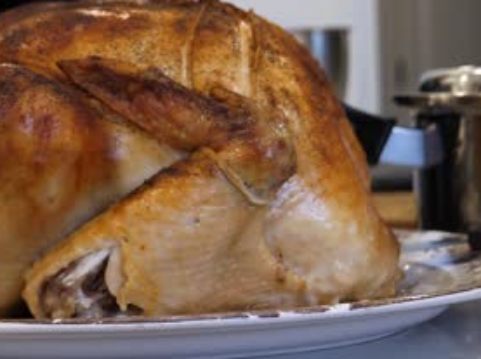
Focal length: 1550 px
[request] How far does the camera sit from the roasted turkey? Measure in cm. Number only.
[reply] 93.8
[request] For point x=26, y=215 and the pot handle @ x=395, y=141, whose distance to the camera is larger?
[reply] pot handle @ x=395, y=141
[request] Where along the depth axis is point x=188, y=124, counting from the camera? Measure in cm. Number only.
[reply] 91.6
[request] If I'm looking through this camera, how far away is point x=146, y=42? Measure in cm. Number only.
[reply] 100.4
